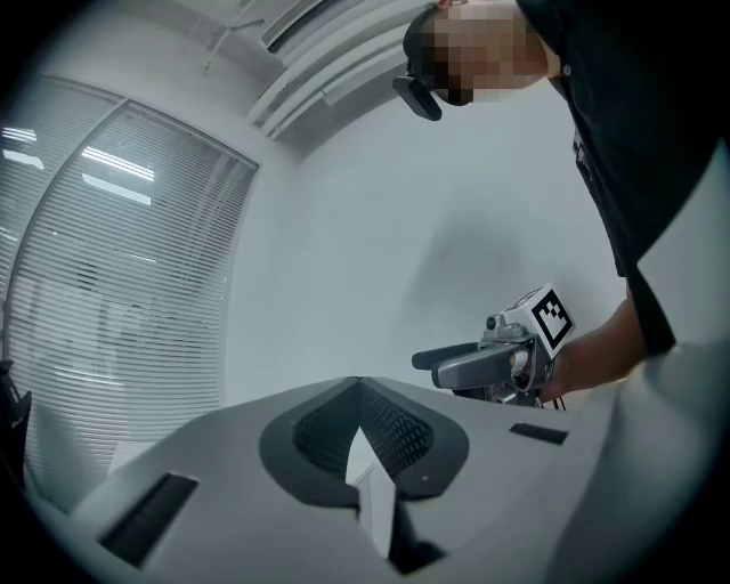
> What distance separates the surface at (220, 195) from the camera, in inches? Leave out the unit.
28.7
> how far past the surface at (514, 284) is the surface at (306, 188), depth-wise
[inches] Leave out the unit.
27.1
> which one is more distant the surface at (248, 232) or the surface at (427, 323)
surface at (248, 232)
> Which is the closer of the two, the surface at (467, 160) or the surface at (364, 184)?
surface at (467, 160)
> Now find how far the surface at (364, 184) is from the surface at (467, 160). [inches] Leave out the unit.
19.0
